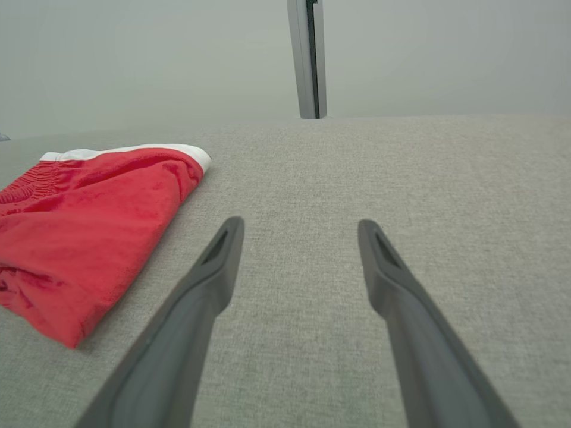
**Find the depth of point (79, 315). Answer in a sentence.**
Point (79, 315) sits about 15.9 cm away.

**How do point (375, 22) and point (255, 303) compare, which is closer to the camera? Answer in a sentence.**
Point (255, 303) sits closer.

**So how far is point (255, 303) from point (363, 308)? Tell me briefly.**
Around 6.2 cm.

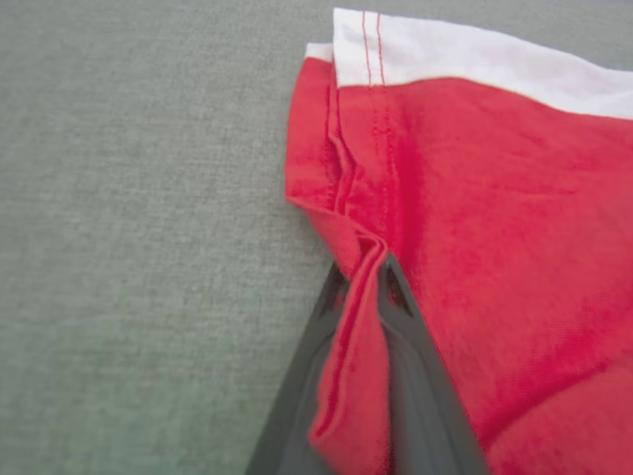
**Find the depth of point (316, 177). Answer in a sentence.**
Point (316, 177) sits about 12.0 cm away.

**How do point (168, 470) and point (260, 189) compare, which is closer to the camera? Answer in a sentence.**
Point (168, 470) sits closer.

**So how far is point (123, 230) from point (24, 360)? Tell me briefly.**
Around 4.0 cm.

